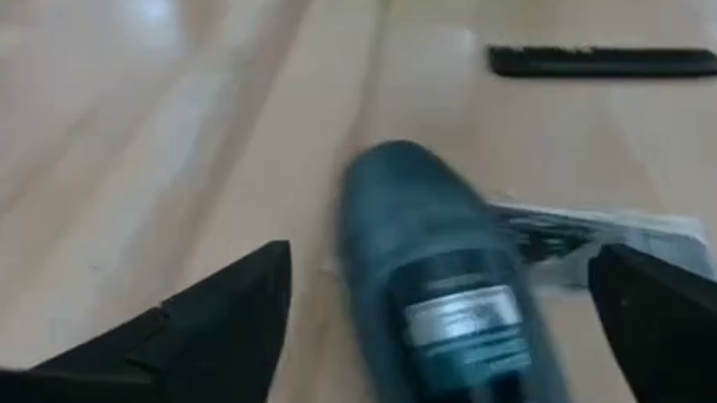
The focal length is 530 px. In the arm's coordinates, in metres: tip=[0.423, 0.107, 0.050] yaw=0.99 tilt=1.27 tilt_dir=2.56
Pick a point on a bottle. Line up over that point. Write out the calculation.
Bottle: pixel (443, 299)
Where the gripper would land: (439, 283)
Offset right in the image ≈ 0.000 m
Offset up in the image ≈ -0.004 m
Image right, in the arm's axes = (cos(yaw), sin(yaw)) = (cos(0.99), sin(0.99)) = (0.549, 0.836)
Image up, in the arm's axes = (-sin(yaw), cos(yaw)) = (-0.836, 0.549)
Move = offset right * image right + offset up * image up = 0.000 * (0.549, 0.836) + (-0.004) * (-0.836, 0.549) = (0.003, -0.002) m
Target = tip + move = (0.423, 0.107) + (0.003, -0.002) = (0.426, 0.105) m
Distance to move = sqrt(0.003^2 + (-0.002)^2) = 0.004 m
Already lined up (within 0.02 m)? 0.004 < 0.02, so yes
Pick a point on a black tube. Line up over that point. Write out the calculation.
Black tube: pixel (606, 62)
Where the gripper would land: (439, 283)
Offset right in the image ≈ 0.099 m
Offset up in the image ≈ 0.174 m
Image right, in the arm's axes = (cos(yaw), sin(yaw)) = (cos(0.99), sin(0.99)) = (0.549, 0.836)
Image up, in the arm's axes = (-sin(yaw), cos(yaw)) = (-0.836, 0.549)
Move = offset right * image right + offset up * image up = 0.099 * (0.549, 0.836) + 0.174 * (-0.836, 0.549) = (-0.091, 0.178) m
Target = tip + move = (0.423, 0.107) + (-0.091, 0.178) = (0.332, 0.285) m
Distance to move = sqrt((-0.091)^2 + 0.178^2) = 0.200 m
Already lined up (within 0.02 m)? 0.200 >= 0.02, so no
